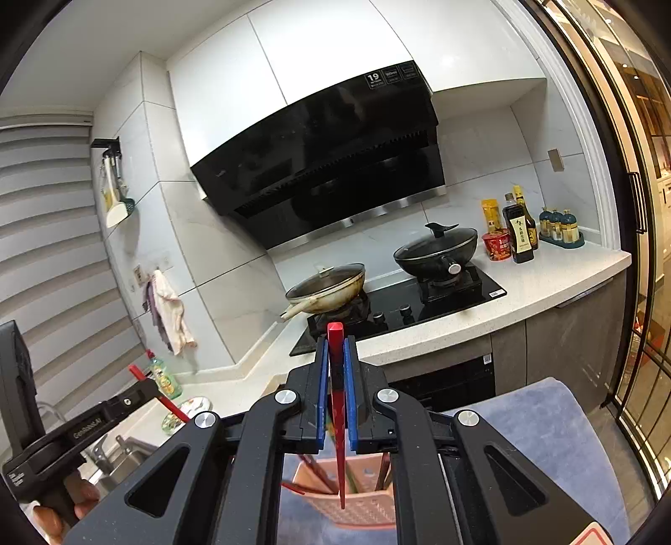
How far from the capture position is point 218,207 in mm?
932

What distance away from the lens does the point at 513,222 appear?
780mm

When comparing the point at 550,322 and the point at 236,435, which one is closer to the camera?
the point at 236,435

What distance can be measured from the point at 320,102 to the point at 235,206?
505mm

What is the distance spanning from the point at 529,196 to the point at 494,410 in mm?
1090

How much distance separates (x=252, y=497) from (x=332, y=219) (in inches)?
44.38

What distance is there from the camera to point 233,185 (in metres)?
0.873

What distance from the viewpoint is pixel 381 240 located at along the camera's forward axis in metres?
1.188

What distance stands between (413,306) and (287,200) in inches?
25.91

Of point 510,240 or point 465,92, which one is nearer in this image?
point 465,92

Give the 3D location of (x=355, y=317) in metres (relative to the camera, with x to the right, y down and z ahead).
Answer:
(0.067, 0.133, 0.962)

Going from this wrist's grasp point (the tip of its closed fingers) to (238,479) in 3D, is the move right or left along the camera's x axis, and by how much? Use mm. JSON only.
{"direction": "left", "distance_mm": 24}

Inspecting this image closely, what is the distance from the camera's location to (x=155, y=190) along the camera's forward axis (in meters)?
0.695

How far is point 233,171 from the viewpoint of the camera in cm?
83.7

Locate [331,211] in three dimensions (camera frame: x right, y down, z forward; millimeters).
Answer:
(-25, -302, 1091)

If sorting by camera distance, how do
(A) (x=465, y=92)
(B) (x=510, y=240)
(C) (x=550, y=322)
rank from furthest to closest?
1. (B) (x=510, y=240)
2. (A) (x=465, y=92)
3. (C) (x=550, y=322)

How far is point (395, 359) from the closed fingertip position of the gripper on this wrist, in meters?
0.607

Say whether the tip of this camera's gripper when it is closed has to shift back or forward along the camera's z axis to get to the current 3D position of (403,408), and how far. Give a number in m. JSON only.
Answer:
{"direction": "back", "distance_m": 0.060}

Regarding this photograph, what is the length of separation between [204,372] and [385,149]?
1.087 meters

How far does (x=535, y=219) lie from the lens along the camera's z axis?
3.261 ft

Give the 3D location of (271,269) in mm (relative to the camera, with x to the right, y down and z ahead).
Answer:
(-333, -62, 1279)

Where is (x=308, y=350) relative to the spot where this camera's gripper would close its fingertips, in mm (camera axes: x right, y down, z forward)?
(-101, 196, 731)

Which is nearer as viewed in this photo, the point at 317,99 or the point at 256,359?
the point at 317,99

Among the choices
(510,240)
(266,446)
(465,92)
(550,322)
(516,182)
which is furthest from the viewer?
(516,182)

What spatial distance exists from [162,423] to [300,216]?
100.7 centimetres

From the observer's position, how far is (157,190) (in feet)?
2.276

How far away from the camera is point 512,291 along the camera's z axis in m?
0.674
